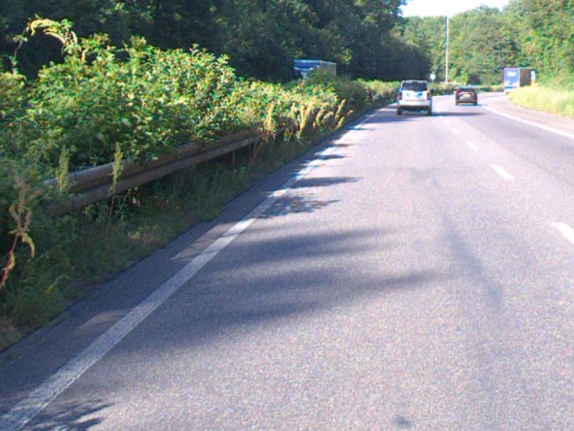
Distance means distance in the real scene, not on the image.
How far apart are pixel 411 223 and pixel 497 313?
6.46m

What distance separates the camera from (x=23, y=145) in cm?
1167

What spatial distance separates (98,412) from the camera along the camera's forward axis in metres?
6.94

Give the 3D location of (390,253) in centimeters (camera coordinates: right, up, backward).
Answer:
(95, -33, -1333)

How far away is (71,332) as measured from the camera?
9151 mm

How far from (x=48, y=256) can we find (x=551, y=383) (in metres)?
4.14

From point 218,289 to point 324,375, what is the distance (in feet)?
10.7

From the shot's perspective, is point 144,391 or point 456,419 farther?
point 144,391

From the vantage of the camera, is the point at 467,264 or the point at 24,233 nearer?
the point at 24,233

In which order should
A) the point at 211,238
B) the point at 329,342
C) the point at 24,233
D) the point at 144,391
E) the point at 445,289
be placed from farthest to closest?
1. the point at 211,238
2. the point at 445,289
3. the point at 24,233
4. the point at 329,342
5. the point at 144,391

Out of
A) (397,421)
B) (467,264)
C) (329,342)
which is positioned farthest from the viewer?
(467,264)

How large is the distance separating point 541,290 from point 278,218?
6310mm

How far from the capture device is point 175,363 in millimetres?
8265

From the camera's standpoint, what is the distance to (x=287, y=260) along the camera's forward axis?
42.1 ft

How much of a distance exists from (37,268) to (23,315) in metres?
1.13

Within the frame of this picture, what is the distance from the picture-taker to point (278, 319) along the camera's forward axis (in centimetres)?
966

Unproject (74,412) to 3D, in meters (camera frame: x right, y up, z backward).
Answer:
(-0.98, -0.87, -7.02)

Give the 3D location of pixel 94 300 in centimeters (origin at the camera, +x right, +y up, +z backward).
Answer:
(-134, -56, -1051)

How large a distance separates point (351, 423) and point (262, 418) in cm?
43

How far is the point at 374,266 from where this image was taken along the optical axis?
40.8 feet

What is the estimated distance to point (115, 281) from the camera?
38.3ft

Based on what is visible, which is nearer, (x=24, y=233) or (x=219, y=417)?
(x=219, y=417)

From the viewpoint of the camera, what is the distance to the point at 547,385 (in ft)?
24.4
